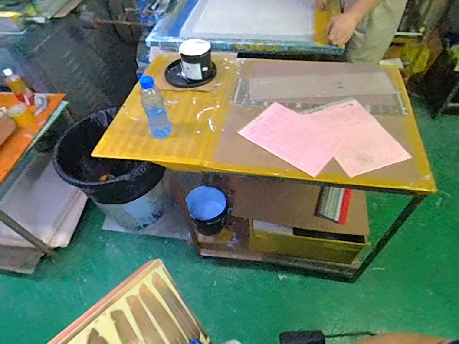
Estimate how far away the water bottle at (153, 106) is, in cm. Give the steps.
Edge pixels: (143, 74), (164, 138)
True size ≈ 21.4 cm
Size in the image = sqrt((164 - 143)^2 + (138 - 74)^2) = 67 px
Focal length ≈ 300 px
Distance = focal length * true size / size in the image = 300 * 21.4 / 67 = 95.8 cm
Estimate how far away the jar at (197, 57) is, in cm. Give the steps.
Edge pixels: (195, 38), (195, 81)
True size ≈ 17.0 cm
Size in the image = 81 - 38 = 43 px
Distance = focal length * true size / size in the image = 300 * 17.0 / 43 = 118.6 cm
